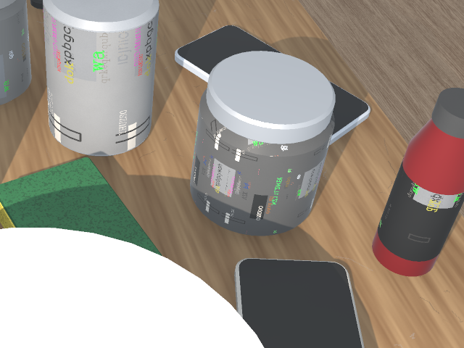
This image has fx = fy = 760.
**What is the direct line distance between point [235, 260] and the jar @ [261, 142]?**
3.3 inches

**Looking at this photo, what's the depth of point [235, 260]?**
18.9 inches

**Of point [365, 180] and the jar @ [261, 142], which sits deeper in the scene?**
point [365, 180]

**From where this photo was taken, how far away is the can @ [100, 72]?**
19.0 inches

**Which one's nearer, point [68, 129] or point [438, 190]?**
point [438, 190]

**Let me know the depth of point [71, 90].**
19.5 inches

